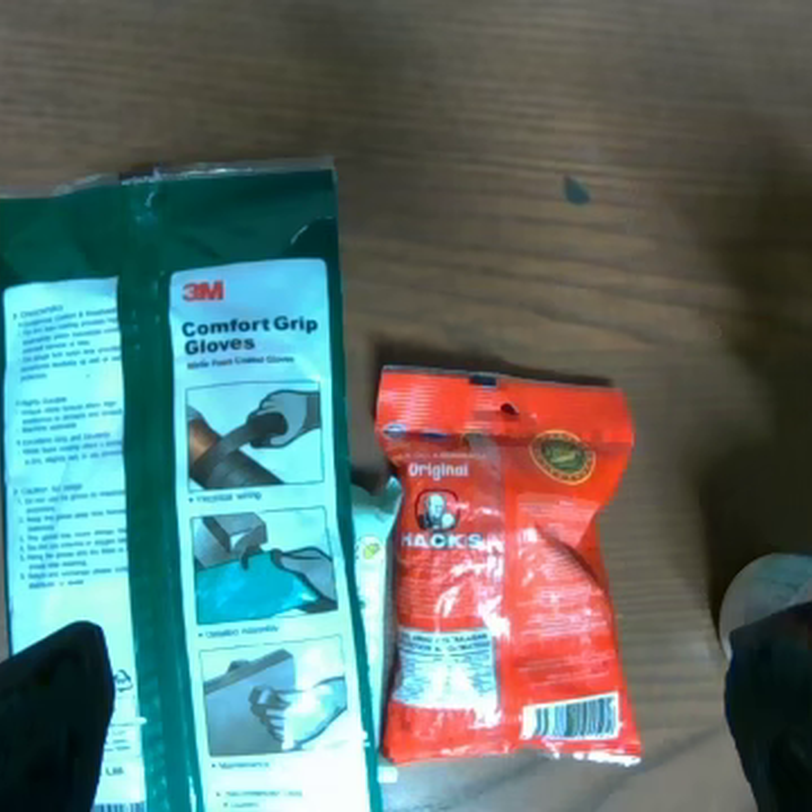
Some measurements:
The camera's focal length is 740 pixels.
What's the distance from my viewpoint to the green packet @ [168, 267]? 283 mm.
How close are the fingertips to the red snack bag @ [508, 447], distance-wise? 212 mm.
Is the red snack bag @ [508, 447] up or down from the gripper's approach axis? Down.
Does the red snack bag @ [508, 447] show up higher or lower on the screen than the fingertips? Higher.
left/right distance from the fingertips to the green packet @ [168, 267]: Left: 96 mm.
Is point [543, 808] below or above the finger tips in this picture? Below.
